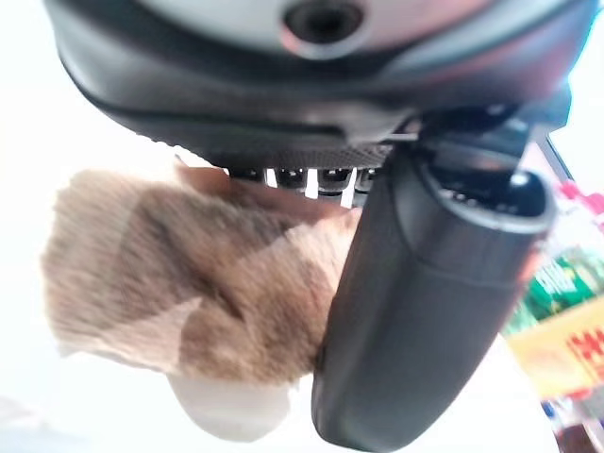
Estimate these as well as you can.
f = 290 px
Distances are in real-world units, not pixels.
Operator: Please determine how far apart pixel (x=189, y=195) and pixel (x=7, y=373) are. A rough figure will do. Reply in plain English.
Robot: The distance from pixel (x=189, y=195) to pixel (x=7, y=373) is 8 centimetres.
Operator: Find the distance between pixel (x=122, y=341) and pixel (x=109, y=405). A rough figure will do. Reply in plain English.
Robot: Pixel (x=109, y=405) lies at a distance from pixel (x=122, y=341) of about 2 centimetres.
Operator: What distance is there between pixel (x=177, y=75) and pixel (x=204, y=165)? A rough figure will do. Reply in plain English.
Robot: Measured point to point, pixel (x=177, y=75) and pixel (x=204, y=165) are 6 centimetres apart.
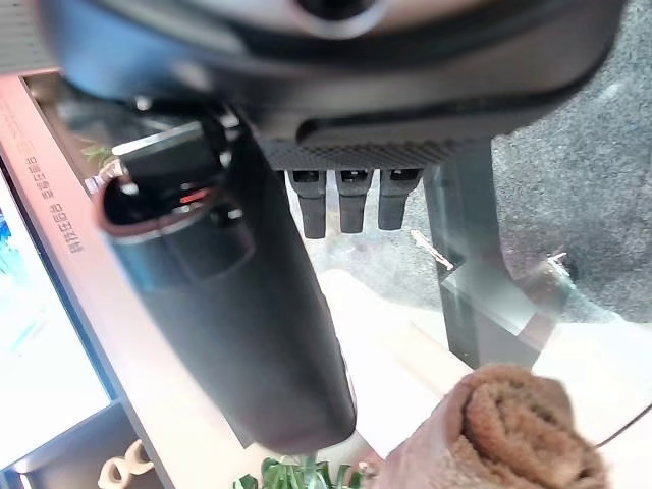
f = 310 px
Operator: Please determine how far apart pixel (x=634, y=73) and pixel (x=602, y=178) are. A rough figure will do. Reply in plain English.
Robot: The distance from pixel (x=634, y=73) to pixel (x=602, y=178) is 15 centimetres.
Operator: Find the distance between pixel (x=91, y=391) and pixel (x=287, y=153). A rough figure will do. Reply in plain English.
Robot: Pixel (x=287, y=153) lies at a distance from pixel (x=91, y=391) of about 187 centimetres.
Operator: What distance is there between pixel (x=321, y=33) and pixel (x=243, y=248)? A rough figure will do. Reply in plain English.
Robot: Measured point to point, pixel (x=321, y=33) and pixel (x=243, y=248) are 4 centimetres apart.
